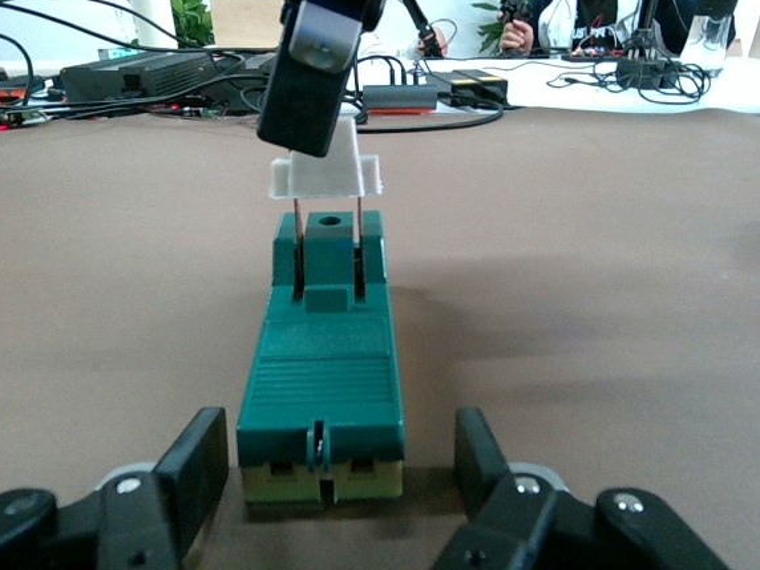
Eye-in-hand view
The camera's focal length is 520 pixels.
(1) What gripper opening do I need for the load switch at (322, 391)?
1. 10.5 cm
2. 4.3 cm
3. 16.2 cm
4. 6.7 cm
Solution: 2.
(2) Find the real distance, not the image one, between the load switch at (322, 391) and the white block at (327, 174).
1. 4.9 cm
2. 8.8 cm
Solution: 2.
